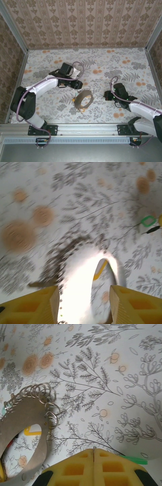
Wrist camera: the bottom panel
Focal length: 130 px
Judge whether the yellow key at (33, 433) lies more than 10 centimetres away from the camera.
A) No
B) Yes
B
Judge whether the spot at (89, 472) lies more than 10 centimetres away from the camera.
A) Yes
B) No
B
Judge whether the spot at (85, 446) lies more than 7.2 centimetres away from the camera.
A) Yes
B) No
A
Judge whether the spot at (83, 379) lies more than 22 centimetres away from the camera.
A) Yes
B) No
B
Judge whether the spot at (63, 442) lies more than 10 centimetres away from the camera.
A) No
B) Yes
B
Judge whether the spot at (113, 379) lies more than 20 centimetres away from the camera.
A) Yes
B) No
B
